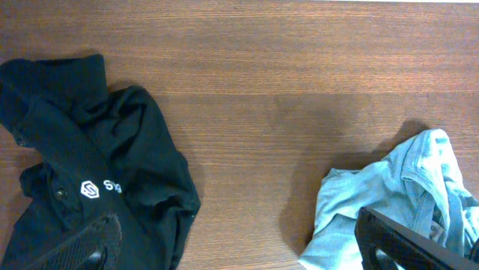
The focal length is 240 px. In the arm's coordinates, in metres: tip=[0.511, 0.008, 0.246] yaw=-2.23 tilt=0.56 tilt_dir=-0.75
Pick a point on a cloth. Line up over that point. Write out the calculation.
Cloth: at (408, 186)
Spot straight below the gripper: (228, 177)
Offset right in the picture ≈ 0.241 m
Offset up in the picture ≈ -0.008 m
Picture right, in the arm's axes = (cos(yaw), sin(yaw)) = (cos(-2.23), sin(-2.23)) = (-0.612, -0.790)
Picture up, in the arm's axes = (-sin(yaw), cos(yaw)) = (0.790, -0.612)
Move = offset right * picture right + offset up * picture up = 0.241 * (-0.612, -0.790) + (-0.008) * (0.790, -0.612) = (-0.154, -0.185) m
Target = tip + move = (0.511, 0.008) + (-0.154, -0.185) = (0.357, -0.177) m
Length of the move = sqrt((-0.154)^2 + (-0.185)^2) = 0.241 m
Lined up before moving (within 0.02 m)? 0.241 >= 0.02, so no
